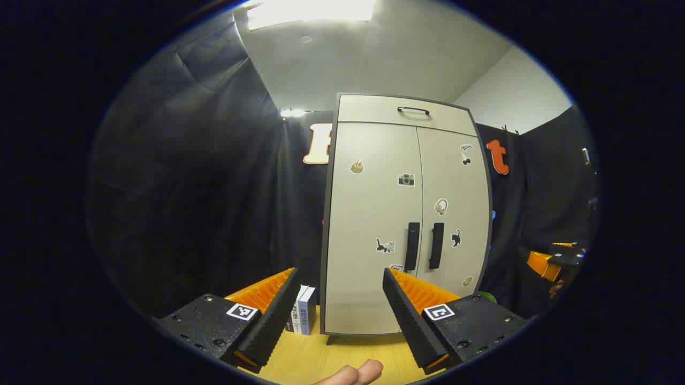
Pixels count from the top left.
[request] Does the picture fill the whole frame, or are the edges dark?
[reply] The edges are dark, with the view showing inside a rounded wide-angle shape.
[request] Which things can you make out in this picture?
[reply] There is a pale two-door cabinet with stickers, two gripper jaws with orange pads, dark curtains, decorative letters, a small white and blue item, and some fingertips.
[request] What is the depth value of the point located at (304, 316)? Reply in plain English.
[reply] From the viewpoint of this photo, the point located at (304, 316) is 46.5 cm away.
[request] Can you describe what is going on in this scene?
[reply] A gripper with black and orange jaws is pointed at a pale cabinet with two doors, a top panel and small stickers. Dark curtains hang around it, with decorative letters on either side. Fingertips show at the bottom edge, above a yellowish surface.
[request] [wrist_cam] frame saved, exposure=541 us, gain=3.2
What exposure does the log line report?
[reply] 541 us
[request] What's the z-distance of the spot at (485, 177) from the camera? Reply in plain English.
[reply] The spot at (485, 177) has a depth from the camera of 42.4 cm.
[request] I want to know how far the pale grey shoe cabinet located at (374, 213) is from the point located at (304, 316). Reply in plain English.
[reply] The direct distance between the pale grey shoe cabinet located at (374, 213) and the point located at (304, 316) works out to 50.5 cm.
